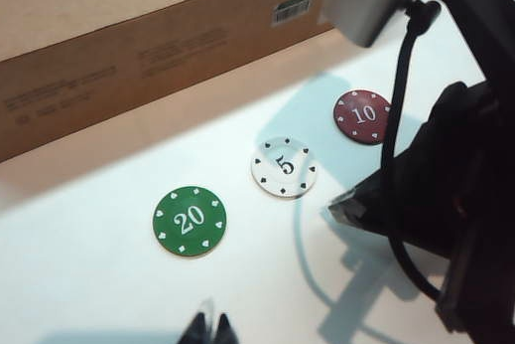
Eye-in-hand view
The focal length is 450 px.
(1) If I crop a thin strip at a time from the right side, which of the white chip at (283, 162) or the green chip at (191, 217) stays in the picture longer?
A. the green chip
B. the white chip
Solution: A
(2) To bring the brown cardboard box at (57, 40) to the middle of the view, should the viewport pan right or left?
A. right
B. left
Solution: B
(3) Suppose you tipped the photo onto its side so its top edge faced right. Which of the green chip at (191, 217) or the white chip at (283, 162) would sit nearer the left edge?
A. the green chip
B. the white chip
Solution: A
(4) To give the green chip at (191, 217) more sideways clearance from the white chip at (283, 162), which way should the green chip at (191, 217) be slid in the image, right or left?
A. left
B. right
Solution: A
